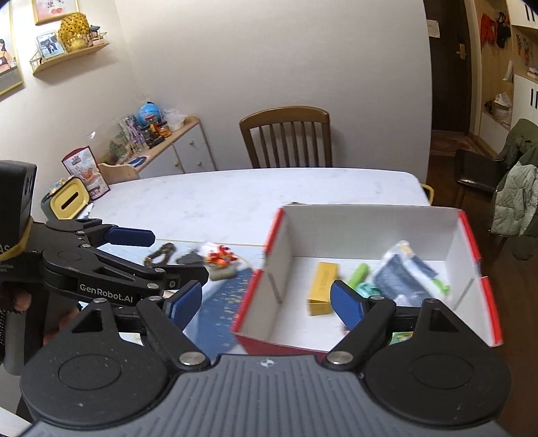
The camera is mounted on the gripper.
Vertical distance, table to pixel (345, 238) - 4.8 cm
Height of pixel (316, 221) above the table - 8.0 cm
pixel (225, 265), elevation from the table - 1.9 cm
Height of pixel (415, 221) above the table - 8.3 cm
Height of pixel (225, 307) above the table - 0.0 cm
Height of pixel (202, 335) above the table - 0.0 cm
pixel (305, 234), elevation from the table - 5.5 cm
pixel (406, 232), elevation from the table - 6.3 cm
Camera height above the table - 32.6 cm
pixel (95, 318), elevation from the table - 26.9 cm
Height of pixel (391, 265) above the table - 4.6 cm
